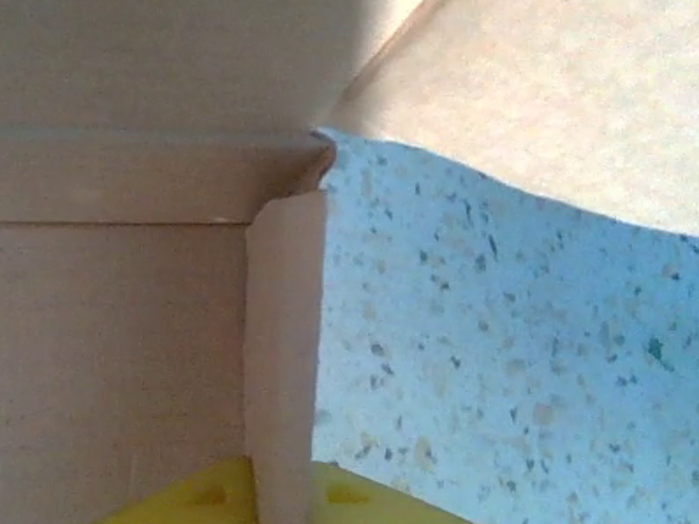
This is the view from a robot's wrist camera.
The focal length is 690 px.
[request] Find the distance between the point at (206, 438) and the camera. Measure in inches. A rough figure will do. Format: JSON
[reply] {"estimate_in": 4}
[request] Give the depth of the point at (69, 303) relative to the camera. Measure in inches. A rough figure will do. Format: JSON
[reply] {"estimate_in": 4}
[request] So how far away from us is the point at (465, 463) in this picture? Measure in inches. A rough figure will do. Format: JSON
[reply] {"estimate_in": 5}
